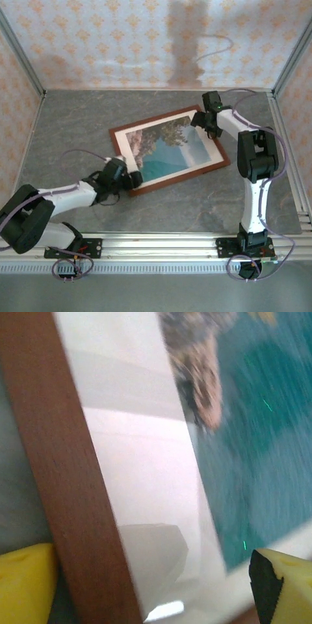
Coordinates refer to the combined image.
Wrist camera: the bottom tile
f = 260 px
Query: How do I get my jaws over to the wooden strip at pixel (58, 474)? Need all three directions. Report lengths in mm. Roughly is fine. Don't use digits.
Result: left by thirty-three millimetres, then up by thirty-three millimetres, then forward by six millimetres
